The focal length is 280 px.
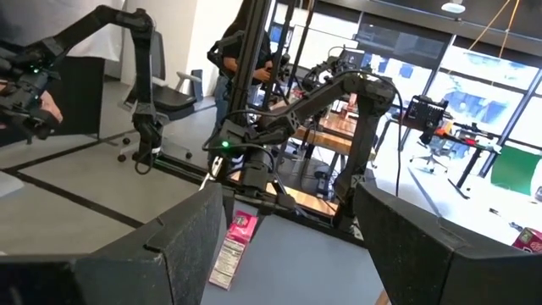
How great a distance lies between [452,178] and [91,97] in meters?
4.730

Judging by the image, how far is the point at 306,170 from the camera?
2.949 meters

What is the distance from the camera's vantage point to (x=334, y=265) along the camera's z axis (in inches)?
24.49

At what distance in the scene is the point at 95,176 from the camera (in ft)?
6.905

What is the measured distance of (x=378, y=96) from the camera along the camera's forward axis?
1.906 feet

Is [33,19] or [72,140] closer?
[33,19]

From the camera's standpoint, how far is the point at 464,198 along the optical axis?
3.736 metres

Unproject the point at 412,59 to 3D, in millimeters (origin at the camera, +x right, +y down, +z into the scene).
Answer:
(1939, -1219, 3696)

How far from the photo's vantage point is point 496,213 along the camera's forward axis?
3.491 meters

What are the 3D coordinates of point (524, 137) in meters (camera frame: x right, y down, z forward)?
(3.436, -0.165, 3.667)

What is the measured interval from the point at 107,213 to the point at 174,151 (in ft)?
3.134

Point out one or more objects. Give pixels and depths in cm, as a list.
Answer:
- office chair [174, 93]: 264.5 cm

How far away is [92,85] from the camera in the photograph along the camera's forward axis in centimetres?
251.8

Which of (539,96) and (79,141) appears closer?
(79,141)

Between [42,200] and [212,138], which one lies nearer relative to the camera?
[212,138]

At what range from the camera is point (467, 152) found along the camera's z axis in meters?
3.939

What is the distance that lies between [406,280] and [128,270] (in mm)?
71

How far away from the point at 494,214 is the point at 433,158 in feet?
3.361
